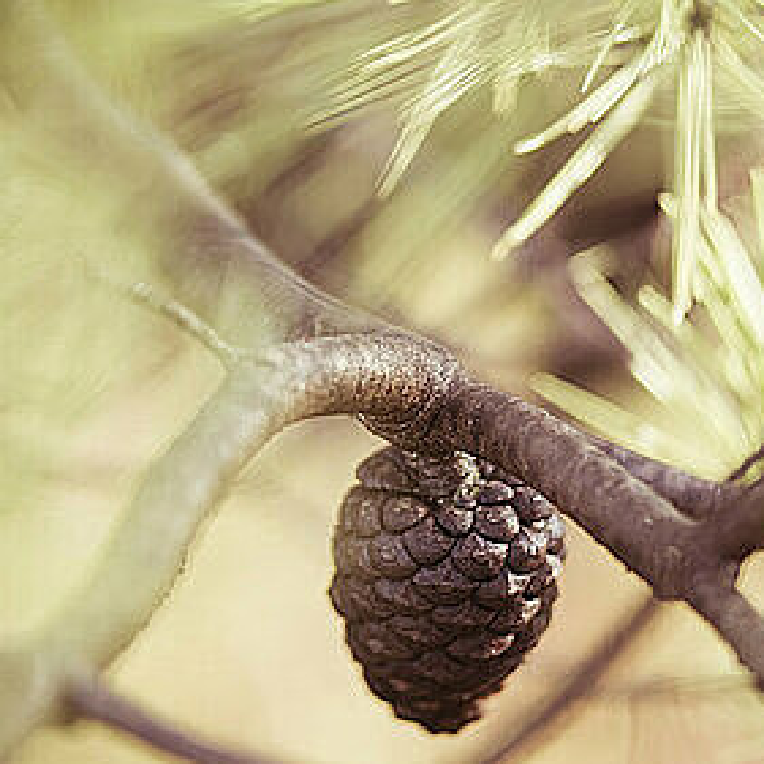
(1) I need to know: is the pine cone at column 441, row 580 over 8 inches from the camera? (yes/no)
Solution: Yes.
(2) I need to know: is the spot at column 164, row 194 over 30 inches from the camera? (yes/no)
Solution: No.
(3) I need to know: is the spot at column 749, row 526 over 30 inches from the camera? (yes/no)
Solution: No.
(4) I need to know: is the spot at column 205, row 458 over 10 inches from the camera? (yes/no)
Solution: Yes.
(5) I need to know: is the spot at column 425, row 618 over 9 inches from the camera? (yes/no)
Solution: Yes.
